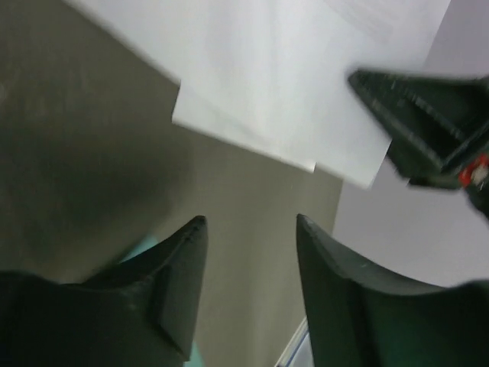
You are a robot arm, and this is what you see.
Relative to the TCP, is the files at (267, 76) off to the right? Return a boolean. True
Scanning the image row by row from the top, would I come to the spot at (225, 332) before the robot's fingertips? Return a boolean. False.
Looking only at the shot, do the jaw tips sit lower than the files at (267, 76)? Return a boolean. True.
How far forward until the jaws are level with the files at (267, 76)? 0.09 m.
